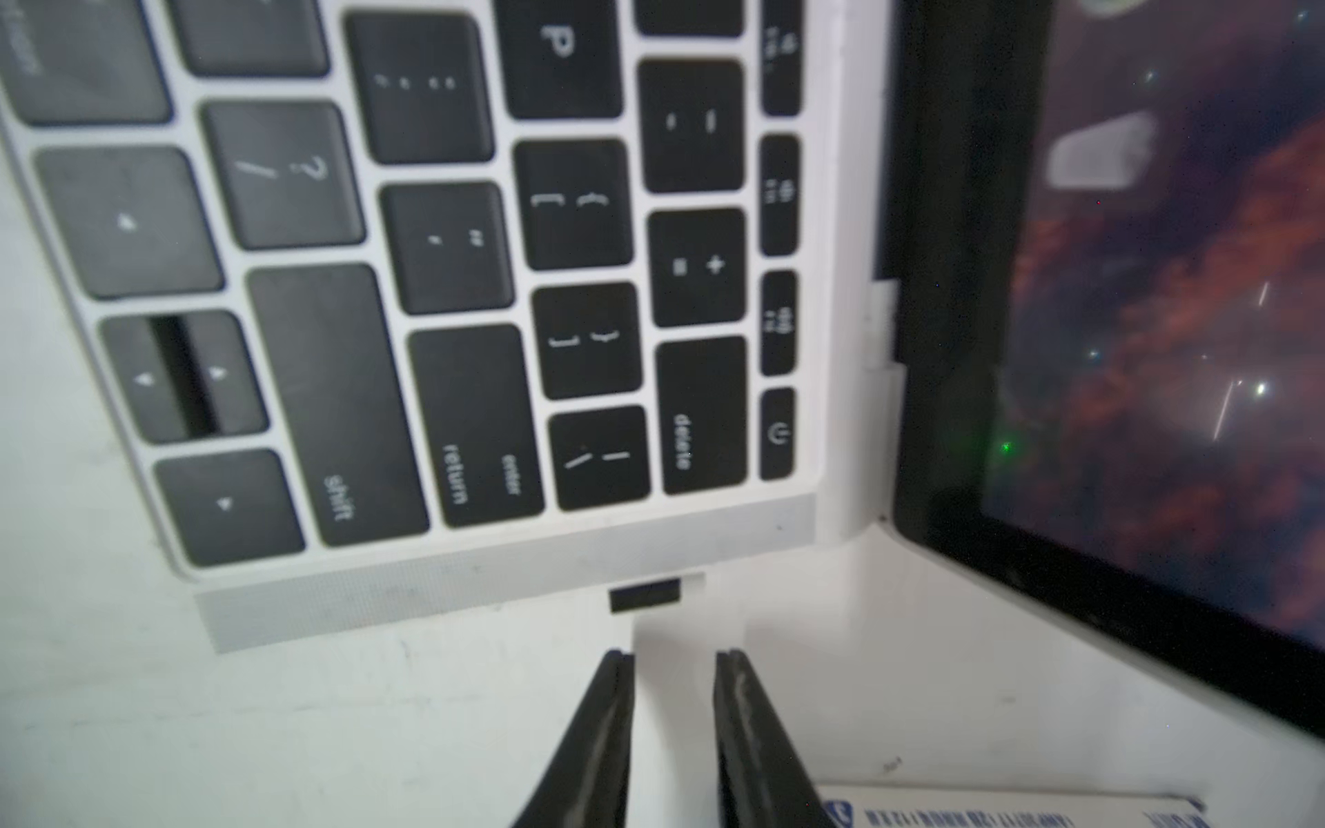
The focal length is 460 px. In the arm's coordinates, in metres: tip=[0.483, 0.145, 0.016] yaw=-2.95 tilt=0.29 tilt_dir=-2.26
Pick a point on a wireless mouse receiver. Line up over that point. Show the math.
Wireless mouse receiver: pixel (644, 596)
Spot straight below the gripper: (661, 645)
Gap right in the image ≈ -0.005 m
Gap up in the image ≈ 0.016 m
Image right, in the arm's axes = (cos(yaw), sin(yaw)) = (cos(-2.95), sin(-2.95)) = (-0.982, -0.190)
Image up, in the arm's axes = (-sin(yaw), cos(yaw)) = (0.190, -0.982)
Move = gap right × image right + gap up × image up = -0.005 × (-0.982, -0.190) + 0.016 × (0.190, -0.982) = (0.008, -0.015) m
Target = tip + move = (0.483, 0.145) + (0.008, -0.015) = (0.491, 0.130) m
Length of the move = √(0.008² + (-0.015)²) = 0.017 m
Already lined up (within 0.02 m)? 0.017 < 0.02, so yes
